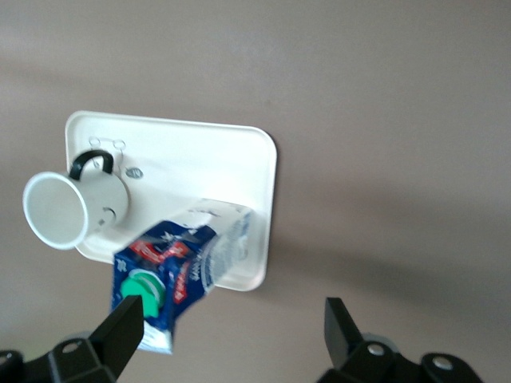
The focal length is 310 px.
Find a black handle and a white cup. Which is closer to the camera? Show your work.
Black handle: pixel (78, 163), depth ≈ 37.0 cm
White cup: pixel (69, 207), depth ≈ 42.8 cm
Comparison: 37.0 < 42.8
Answer: black handle
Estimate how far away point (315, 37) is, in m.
0.347
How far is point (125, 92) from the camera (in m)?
0.416
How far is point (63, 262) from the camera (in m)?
0.503
